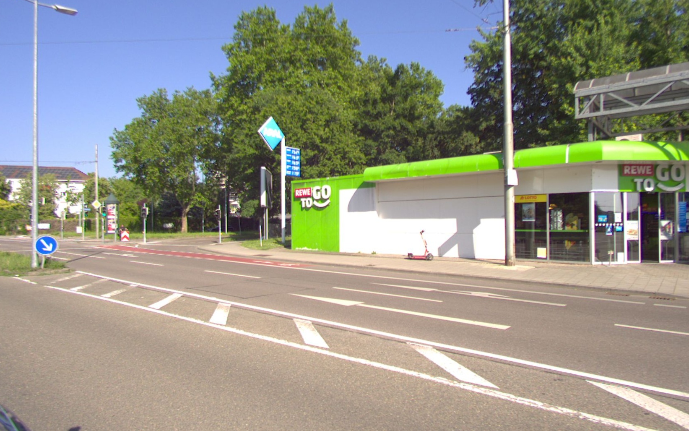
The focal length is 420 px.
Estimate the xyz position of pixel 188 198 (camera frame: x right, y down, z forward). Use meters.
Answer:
(-20.62, -2.17, 55.24)

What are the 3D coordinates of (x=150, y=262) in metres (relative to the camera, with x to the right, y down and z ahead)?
(-8.38, 1.96, 18.10)

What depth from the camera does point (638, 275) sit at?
39.5 ft

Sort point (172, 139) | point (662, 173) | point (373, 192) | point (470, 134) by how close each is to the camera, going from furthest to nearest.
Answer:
point (172, 139), point (470, 134), point (373, 192), point (662, 173)

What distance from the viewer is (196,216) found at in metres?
75.2

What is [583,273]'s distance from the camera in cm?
1264

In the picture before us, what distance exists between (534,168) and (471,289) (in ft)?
23.5

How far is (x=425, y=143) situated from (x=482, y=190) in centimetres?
3366

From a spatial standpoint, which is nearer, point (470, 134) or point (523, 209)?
point (523, 209)

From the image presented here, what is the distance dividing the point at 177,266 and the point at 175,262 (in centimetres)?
207

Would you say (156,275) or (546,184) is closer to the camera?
(156,275)

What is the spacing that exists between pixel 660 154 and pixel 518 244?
5017 mm

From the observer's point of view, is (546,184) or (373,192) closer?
(546,184)

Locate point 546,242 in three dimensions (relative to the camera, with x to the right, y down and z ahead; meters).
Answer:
(7.19, 0.93, 14.84)

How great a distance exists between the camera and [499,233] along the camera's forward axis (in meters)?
16.0

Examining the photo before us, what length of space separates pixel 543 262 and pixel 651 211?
429 inches

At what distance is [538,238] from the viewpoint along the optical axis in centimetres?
1526

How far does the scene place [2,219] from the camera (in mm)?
67397

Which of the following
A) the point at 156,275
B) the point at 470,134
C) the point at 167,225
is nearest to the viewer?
the point at 156,275

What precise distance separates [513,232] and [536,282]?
9.65ft

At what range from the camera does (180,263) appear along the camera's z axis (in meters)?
17.6

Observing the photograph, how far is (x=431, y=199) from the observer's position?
17925mm

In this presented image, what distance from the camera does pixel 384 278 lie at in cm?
1286
